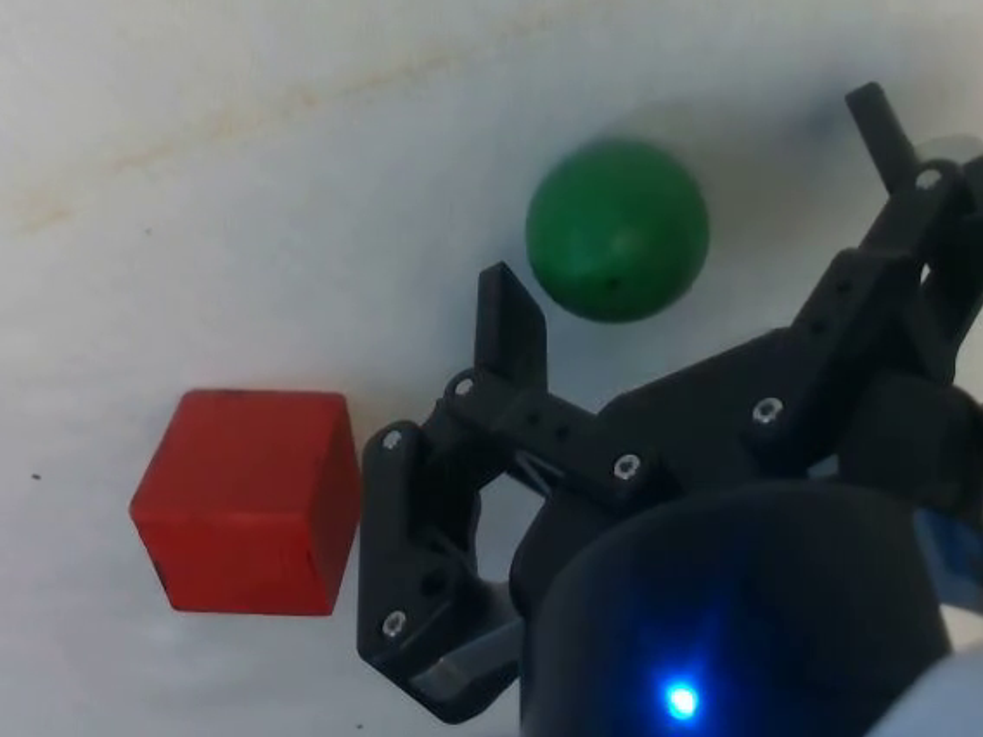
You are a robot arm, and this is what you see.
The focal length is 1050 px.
Would a 8.1 centimetres slot accommodate the green ball widthwise? Answer yes or no. yes
Out of the green ball and the red cube, which is closer in? the green ball
